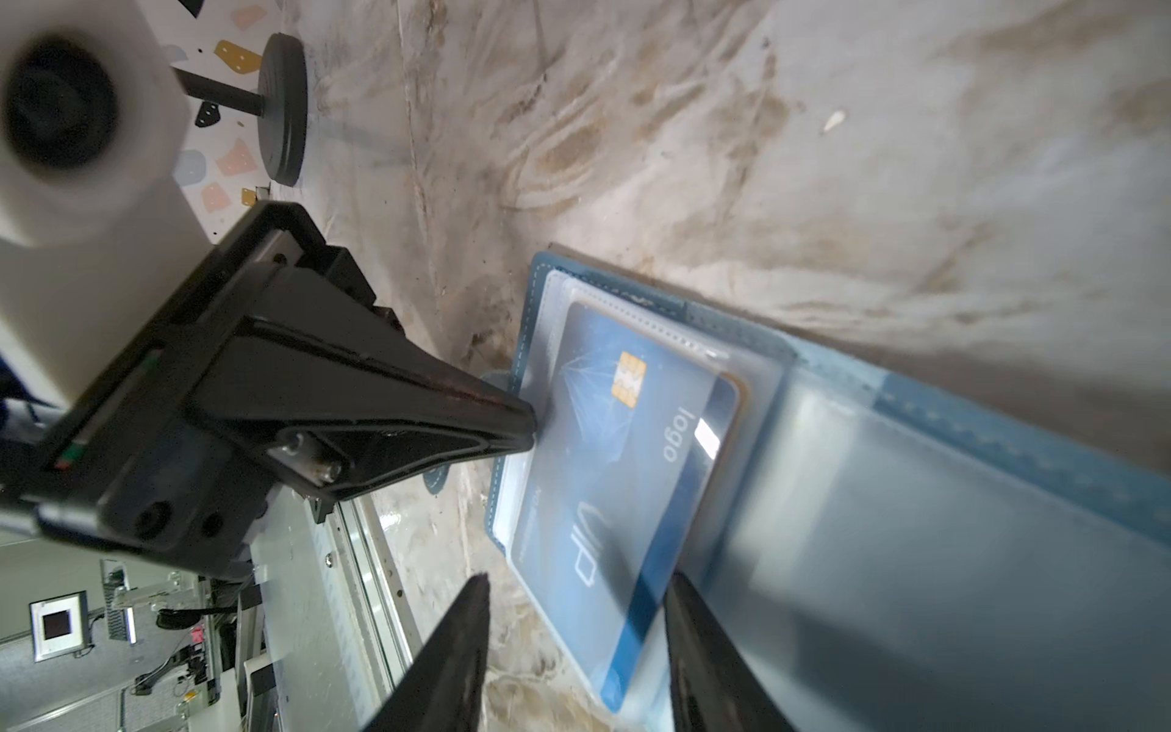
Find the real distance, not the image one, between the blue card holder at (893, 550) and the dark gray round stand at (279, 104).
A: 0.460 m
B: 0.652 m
A
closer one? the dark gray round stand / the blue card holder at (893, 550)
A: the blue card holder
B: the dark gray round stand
A
